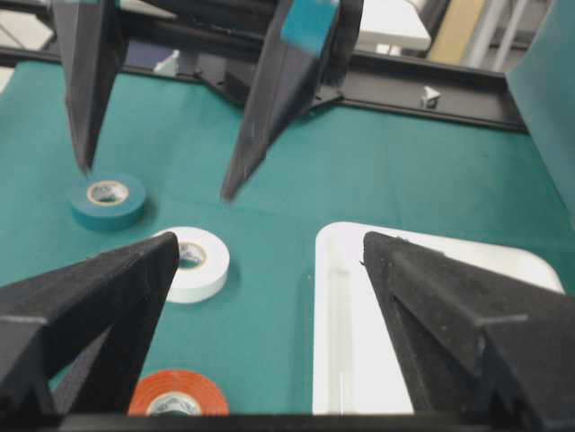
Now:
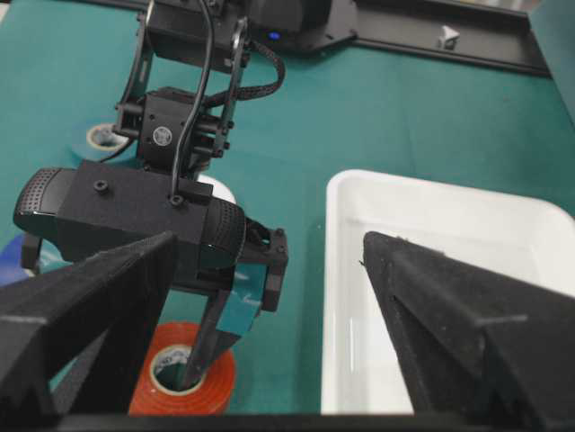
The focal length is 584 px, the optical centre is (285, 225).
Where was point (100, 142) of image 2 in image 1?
[99, 199]
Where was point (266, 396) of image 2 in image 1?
out of view
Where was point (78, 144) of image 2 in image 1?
[78, 200]
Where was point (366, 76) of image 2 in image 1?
[352, 134]
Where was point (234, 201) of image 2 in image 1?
[227, 251]
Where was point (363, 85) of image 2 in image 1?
[350, 143]
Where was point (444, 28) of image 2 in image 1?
[426, 88]
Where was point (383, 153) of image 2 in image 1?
[369, 207]
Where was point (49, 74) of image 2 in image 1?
[51, 134]
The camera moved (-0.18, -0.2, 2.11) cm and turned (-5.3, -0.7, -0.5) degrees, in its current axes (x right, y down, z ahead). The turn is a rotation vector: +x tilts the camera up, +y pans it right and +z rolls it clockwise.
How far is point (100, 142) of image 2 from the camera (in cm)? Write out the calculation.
In image 1: (99, 199)
Lens distortion: small
Without the rotation = (99, 199) rotated by (5.3, 0.7, 0.5) degrees = (106, 143)
Shift in x = 106 - 100 = 6 px, too small to triangulate
Depth by eye ≈ 52.0 cm
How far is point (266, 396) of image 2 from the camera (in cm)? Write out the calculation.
In image 1: out of view, so can't triangulate
Depth by eye ≈ 38.5 cm
